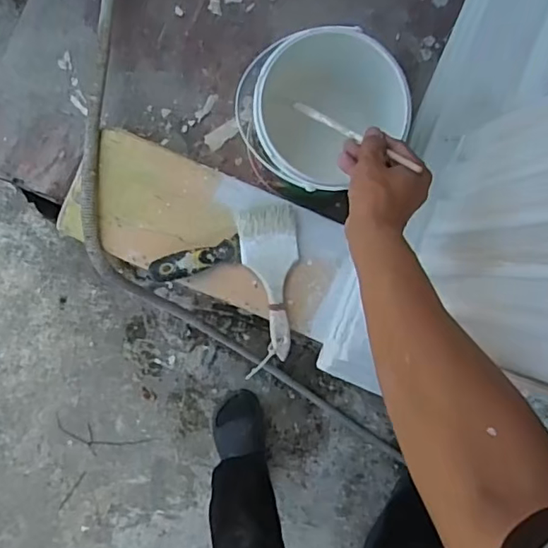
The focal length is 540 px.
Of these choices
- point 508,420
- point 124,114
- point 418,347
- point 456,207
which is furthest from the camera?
point 124,114

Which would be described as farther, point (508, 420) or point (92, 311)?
point (92, 311)

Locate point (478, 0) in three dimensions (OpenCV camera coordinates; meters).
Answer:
(0.275, -0.368, 0.733)

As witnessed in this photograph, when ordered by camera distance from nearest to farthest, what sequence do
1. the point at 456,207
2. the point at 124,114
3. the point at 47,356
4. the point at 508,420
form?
the point at 508,420 → the point at 456,207 → the point at 124,114 → the point at 47,356

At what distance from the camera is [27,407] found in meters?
1.139

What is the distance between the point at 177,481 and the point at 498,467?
3.235ft

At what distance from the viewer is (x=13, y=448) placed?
1137mm

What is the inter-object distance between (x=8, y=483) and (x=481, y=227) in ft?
3.529

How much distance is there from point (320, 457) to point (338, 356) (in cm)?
61.1

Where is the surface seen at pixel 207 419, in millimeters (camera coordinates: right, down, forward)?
(-146, 319, 1190)

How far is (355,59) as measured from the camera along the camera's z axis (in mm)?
780

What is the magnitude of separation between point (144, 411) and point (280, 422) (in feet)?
0.981

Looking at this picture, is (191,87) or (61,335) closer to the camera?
(191,87)

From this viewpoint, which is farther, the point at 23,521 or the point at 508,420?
the point at 23,521

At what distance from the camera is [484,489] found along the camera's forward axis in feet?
1.053

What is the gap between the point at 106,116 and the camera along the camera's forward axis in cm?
77.4

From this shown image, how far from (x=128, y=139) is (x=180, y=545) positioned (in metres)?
0.911

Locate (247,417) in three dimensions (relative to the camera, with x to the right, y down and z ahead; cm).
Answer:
(-5.7, 30.6, 116.4)

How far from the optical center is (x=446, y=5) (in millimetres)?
838

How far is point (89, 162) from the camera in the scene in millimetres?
671

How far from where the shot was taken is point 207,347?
1.186 m

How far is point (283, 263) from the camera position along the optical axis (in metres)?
0.702

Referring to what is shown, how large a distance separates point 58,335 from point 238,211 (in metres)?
0.637
